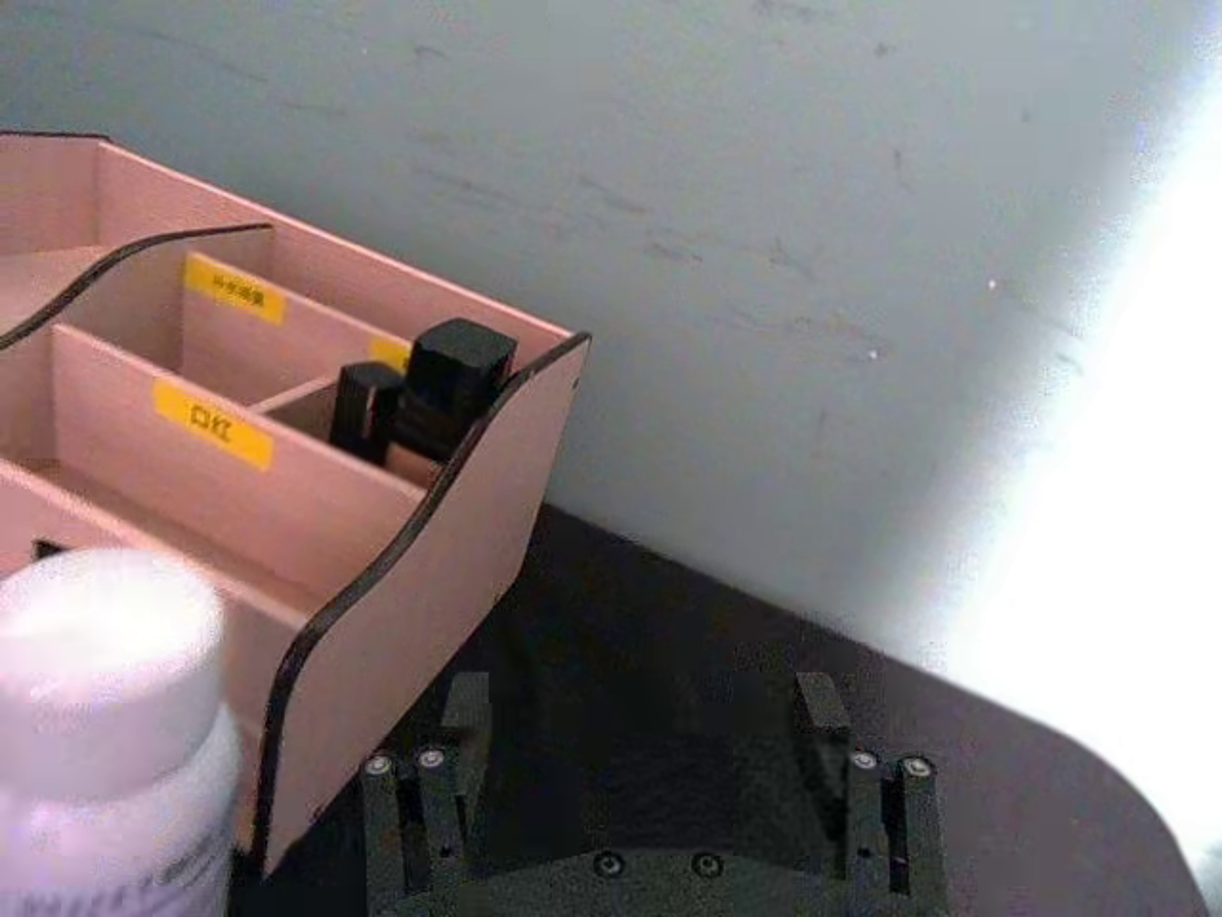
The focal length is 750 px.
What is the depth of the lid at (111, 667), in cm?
12.2
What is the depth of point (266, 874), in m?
0.232
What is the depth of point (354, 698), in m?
0.237
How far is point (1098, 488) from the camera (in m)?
0.381
